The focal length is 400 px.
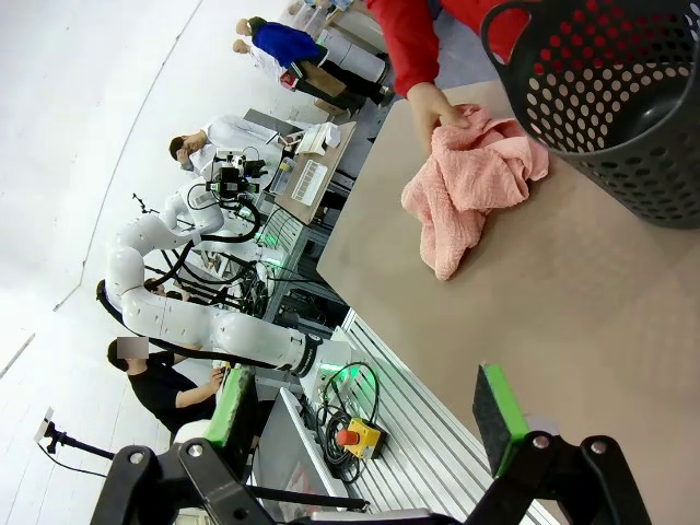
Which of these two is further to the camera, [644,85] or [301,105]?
[301,105]

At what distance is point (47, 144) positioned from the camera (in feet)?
9.311

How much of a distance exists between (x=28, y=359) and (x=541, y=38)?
11.808 feet

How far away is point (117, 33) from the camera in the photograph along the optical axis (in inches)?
108.58

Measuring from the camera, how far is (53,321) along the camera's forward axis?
2.938 m

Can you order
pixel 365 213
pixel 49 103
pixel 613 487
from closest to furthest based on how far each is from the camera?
pixel 613 487
pixel 365 213
pixel 49 103

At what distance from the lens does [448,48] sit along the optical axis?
291.9cm

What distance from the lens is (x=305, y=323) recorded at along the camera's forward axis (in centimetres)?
274.5

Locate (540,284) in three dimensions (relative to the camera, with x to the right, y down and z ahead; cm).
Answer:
(25.6, 2.0, 49.3)

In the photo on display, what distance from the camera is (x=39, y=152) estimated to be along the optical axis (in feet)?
9.287

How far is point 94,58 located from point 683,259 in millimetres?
4167

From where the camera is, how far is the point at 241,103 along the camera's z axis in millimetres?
3412

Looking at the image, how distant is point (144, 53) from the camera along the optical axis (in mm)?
2926

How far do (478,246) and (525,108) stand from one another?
1.016 feet

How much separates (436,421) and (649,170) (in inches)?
25.82

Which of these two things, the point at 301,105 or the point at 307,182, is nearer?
the point at 307,182

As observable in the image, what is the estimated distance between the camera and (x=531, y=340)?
47.5cm

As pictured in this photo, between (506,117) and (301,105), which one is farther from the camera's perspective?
(301,105)

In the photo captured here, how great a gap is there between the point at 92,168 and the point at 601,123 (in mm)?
3937

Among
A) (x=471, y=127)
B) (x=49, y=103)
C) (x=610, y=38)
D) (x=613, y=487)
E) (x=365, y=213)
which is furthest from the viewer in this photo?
(x=49, y=103)

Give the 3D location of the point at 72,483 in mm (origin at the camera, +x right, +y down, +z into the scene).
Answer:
(-1725, 1323, 1751)

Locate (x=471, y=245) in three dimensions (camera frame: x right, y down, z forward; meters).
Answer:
(0.198, -0.041, 0.626)

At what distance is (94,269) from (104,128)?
1.395 m
